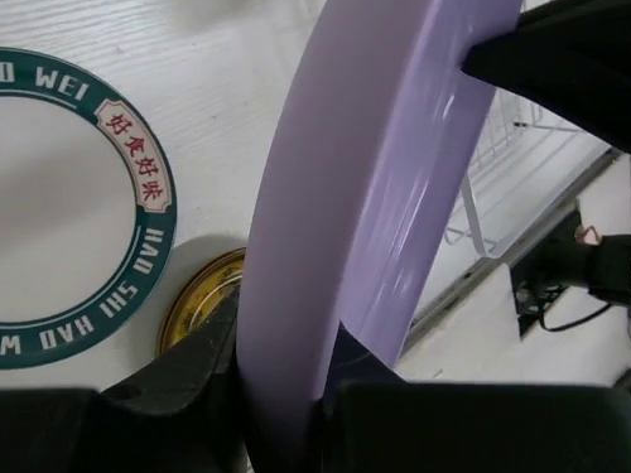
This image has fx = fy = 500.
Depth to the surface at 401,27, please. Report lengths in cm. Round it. 7 centimetres.
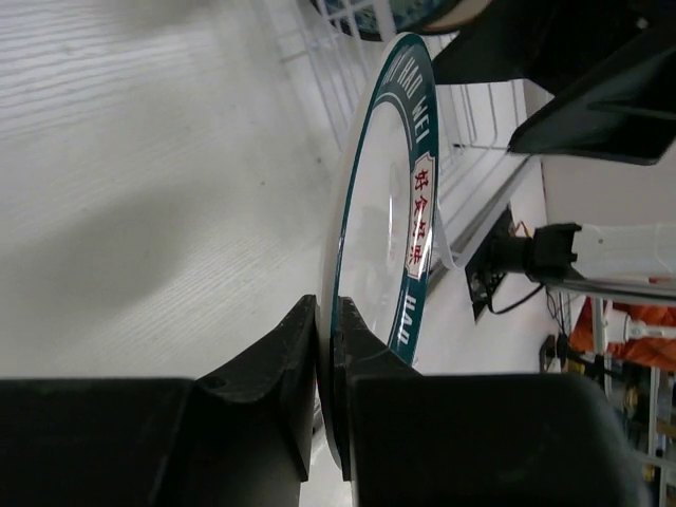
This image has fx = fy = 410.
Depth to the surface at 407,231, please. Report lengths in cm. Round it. 25 centimetres.
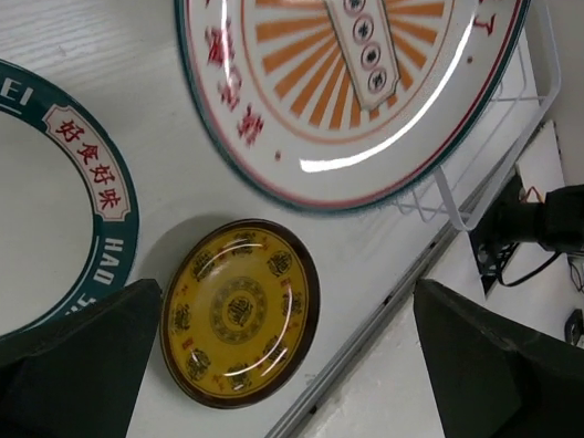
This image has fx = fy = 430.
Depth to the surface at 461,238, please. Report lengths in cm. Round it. 60 centimetres.
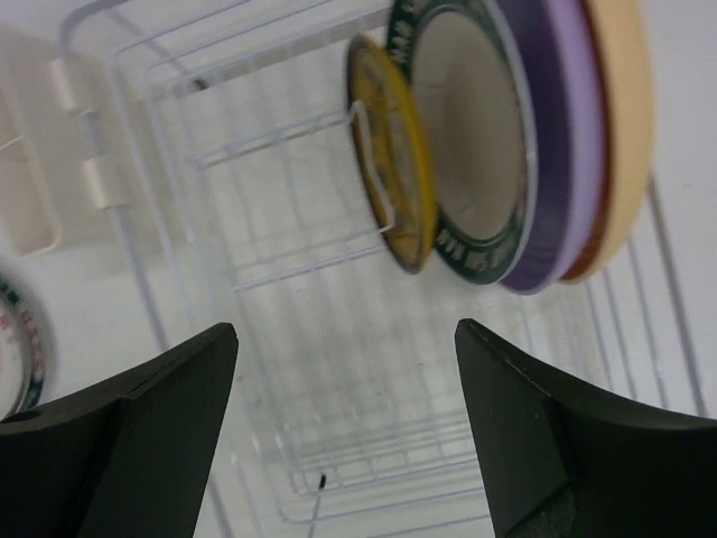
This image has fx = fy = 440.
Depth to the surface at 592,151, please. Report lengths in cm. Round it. 16 centimetres.
